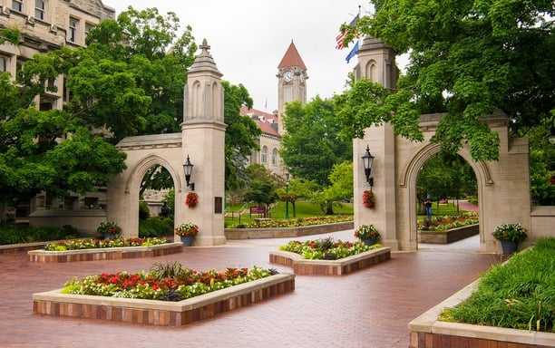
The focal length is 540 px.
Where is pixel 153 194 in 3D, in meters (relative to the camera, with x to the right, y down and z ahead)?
(-12.16, 2.00, 53.50)

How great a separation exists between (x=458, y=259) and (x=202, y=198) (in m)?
11.0

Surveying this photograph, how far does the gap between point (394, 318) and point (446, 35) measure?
9662mm

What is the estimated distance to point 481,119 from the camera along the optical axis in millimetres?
18250

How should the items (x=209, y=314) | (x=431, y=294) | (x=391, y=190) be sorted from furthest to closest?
(x=391, y=190)
(x=431, y=294)
(x=209, y=314)

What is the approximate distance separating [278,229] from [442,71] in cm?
1603

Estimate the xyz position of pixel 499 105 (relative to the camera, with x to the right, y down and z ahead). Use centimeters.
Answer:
(690, -213, 1694)

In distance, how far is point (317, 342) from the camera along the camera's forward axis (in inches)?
270

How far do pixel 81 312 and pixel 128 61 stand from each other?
21.9 m

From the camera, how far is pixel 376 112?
15.5 m

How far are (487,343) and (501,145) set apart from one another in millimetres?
13782

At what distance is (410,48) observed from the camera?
1841 centimetres

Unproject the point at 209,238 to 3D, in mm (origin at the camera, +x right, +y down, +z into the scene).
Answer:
(-2861, 2746, 23062)

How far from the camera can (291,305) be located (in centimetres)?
926

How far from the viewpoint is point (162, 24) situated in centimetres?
2950

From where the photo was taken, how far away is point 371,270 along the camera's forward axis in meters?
14.0

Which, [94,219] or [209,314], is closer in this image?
[209,314]

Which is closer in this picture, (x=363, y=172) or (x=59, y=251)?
(x=59, y=251)

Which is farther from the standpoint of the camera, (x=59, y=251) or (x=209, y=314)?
(x=59, y=251)

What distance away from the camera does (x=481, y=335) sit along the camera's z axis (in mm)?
5816

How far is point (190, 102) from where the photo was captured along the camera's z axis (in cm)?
2391

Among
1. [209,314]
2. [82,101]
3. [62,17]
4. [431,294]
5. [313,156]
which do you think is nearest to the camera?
[209,314]

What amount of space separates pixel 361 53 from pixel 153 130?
12.6 meters
